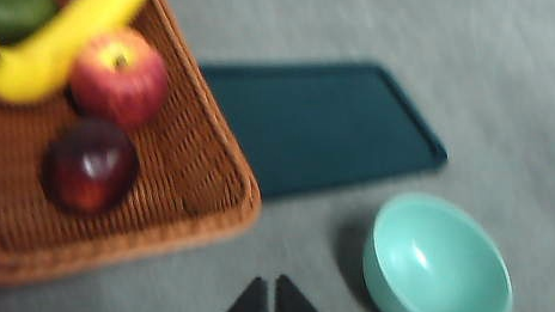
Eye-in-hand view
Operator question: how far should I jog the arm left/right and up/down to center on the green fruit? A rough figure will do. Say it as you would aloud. eight inches left / one inch up
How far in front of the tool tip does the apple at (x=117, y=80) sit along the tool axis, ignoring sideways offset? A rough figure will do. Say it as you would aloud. eleven inches
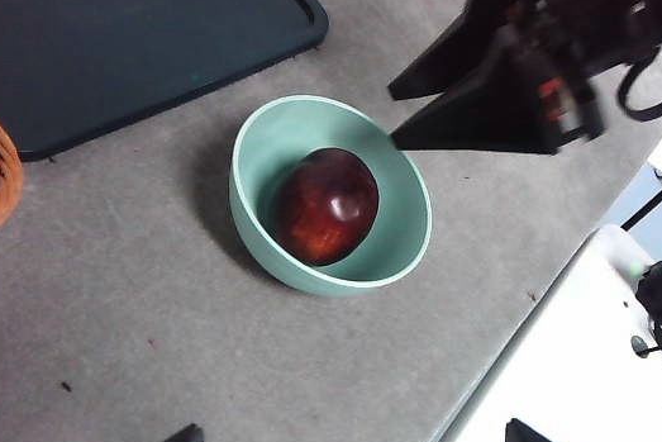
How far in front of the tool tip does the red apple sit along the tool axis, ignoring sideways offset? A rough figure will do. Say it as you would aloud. eight inches
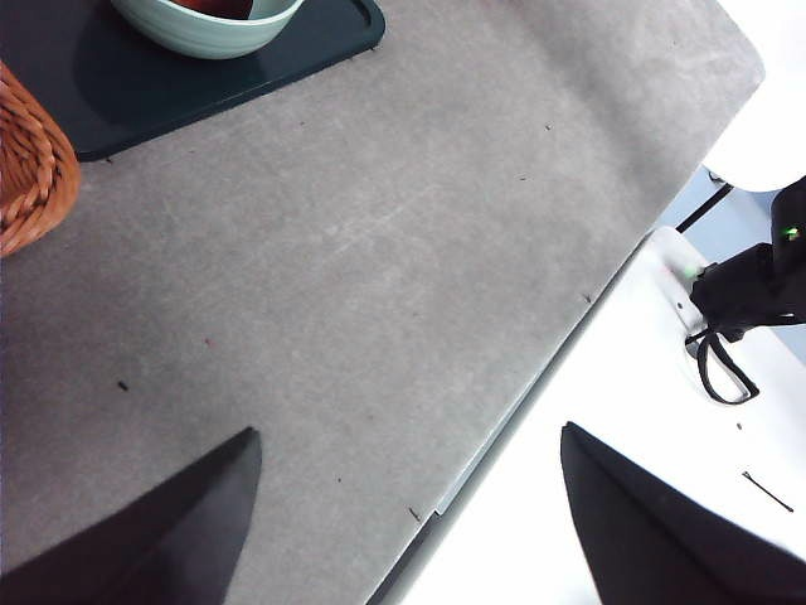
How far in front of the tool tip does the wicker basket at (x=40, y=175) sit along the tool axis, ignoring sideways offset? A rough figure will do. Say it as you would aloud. five inches
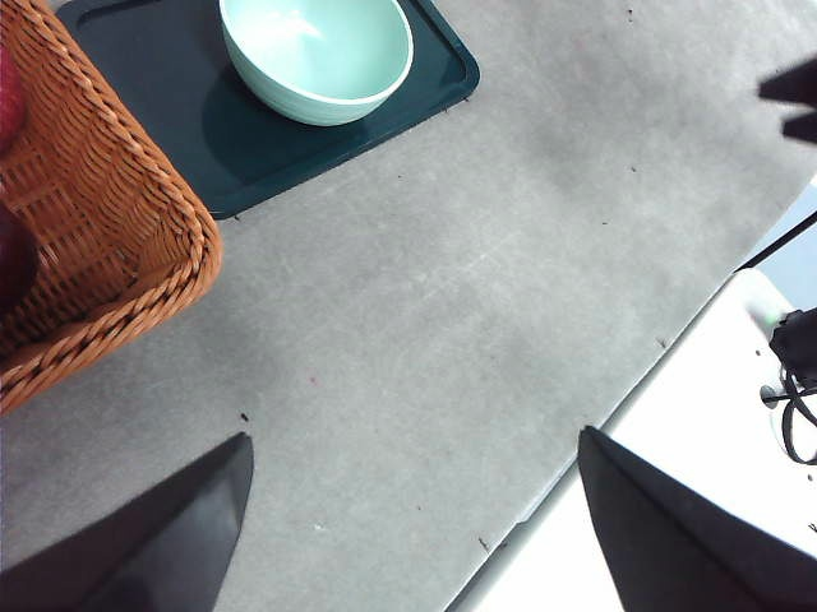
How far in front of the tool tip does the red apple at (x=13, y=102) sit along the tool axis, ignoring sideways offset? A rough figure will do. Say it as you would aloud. seven inches
